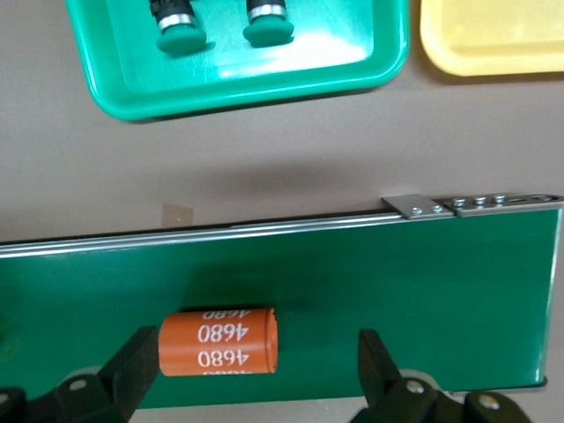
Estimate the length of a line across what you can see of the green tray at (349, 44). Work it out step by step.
Physical span ≈ 24.9 cm
Edge pixels: (81, 59), (404, 59)
Span in the image = 404 - 81 = 323 px
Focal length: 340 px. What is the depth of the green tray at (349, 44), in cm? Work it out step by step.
Distance from the camera = focal length × physical span / span in the image = 340 × 24.9 / 323 = 26.2 cm
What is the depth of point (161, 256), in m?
0.26
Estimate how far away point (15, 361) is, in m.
0.28
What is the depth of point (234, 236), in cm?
25.1
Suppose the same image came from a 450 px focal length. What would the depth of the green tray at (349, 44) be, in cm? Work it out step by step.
Distance from the camera = focal length × physical span / span in the image = 450 × 24.9 / 323 = 34.7 cm
